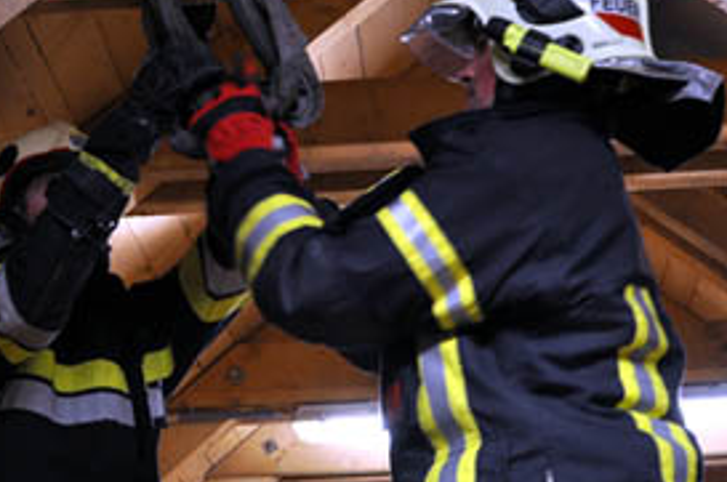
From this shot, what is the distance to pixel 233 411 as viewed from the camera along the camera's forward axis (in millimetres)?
5036

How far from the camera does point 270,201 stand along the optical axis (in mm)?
1899

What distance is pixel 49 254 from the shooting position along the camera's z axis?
2151mm

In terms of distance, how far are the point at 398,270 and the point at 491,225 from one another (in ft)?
0.48

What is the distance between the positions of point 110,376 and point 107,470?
0.18m

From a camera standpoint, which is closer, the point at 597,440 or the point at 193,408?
the point at 597,440

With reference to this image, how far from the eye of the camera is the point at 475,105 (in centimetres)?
219

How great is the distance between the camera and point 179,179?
370 centimetres

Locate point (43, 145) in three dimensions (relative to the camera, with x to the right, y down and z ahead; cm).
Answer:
(-65, -19, 263)

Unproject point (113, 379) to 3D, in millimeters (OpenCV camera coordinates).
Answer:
(-450, 248, 2373)

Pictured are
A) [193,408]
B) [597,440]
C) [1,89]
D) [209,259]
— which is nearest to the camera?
[597,440]

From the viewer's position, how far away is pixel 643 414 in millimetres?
1818

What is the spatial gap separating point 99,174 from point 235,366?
3056mm

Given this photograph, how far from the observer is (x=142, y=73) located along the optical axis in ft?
7.40

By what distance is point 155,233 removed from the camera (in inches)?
169

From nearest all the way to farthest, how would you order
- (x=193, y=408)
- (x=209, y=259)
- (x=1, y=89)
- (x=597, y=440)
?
(x=597, y=440) < (x=209, y=259) < (x=1, y=89) < (x=193, y=408)

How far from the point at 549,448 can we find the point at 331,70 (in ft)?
8.94

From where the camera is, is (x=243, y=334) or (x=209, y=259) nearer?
(x=209, y=259)

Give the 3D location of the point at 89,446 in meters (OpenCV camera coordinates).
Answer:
(-0.47, 0.35, 2.28)

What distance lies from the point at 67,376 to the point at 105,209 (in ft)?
1.10

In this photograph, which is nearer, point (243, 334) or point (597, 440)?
point (597, 440)

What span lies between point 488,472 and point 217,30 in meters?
1.94

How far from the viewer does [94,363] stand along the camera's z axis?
2.37 meters
